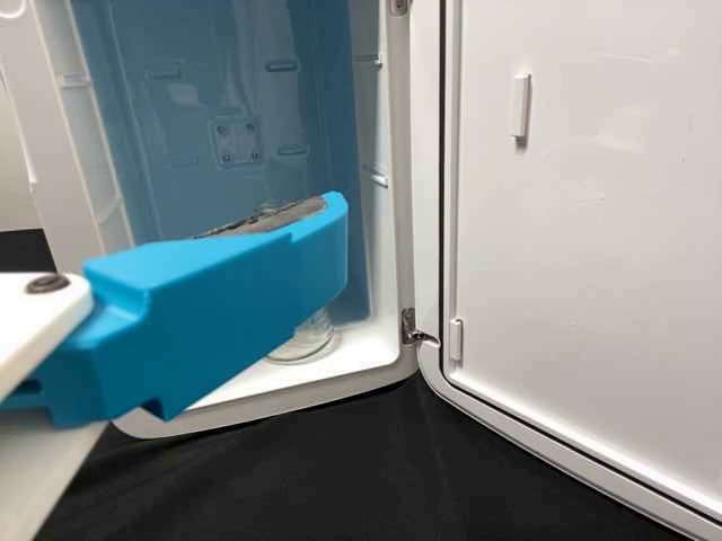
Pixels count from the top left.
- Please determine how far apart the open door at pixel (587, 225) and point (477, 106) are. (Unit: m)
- 0.099 m.
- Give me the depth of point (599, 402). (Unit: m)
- 0.307 m.
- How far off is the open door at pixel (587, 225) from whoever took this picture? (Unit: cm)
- 27.9 cm.
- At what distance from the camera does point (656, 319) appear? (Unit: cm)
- 26.6 cm.
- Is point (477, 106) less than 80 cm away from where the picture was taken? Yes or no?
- Yes.
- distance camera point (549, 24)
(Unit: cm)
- 26.2 cm.
